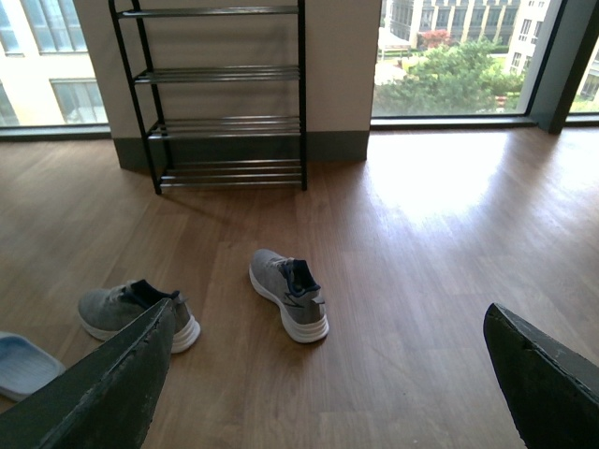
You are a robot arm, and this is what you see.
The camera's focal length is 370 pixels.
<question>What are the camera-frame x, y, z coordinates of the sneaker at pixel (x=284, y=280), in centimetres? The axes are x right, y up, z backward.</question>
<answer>(-3.0, -9.6, -70.1)</answer>
